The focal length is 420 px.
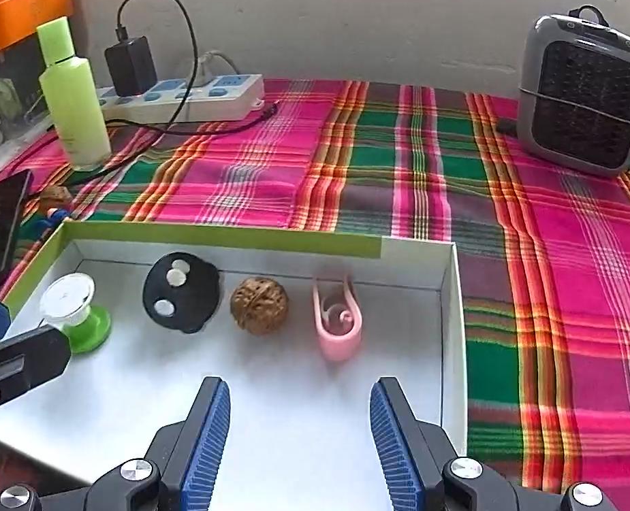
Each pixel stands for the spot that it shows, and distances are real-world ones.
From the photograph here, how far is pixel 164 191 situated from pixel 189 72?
34.8 cm

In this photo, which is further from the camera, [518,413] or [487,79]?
[487,79]

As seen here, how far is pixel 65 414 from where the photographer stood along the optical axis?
0.177 m

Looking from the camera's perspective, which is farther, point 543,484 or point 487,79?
point 487,79

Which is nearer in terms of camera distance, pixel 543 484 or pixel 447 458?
pixel 447 458

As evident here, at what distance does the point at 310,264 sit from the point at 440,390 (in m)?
0.096

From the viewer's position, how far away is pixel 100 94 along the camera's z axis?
463mm

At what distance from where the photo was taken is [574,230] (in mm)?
262

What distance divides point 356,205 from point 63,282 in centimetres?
19.1

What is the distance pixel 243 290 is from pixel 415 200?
143mm

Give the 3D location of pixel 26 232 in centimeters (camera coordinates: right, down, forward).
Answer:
(-24.4, -2.4, 29.6)

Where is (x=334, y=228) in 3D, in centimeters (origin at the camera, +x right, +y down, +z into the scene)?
(1.2, -1.8, 27.0)

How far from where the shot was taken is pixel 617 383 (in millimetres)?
173

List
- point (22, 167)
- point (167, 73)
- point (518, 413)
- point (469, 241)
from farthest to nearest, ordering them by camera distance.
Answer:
point (167, 73) > point (22, 167) > point (469, 241) > point (518, 413)

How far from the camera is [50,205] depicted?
0.951ft

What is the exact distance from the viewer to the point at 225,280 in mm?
238

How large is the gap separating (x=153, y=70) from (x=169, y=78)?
0.496 ft

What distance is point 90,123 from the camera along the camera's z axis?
0.338 m

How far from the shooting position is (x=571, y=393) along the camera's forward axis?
0.173 m

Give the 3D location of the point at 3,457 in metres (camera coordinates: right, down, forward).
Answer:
(-0.144, 0.091, 0.137)

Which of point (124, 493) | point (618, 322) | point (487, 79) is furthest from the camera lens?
point (487, 79)

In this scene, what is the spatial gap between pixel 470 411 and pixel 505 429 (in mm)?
19

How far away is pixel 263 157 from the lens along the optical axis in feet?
1.129
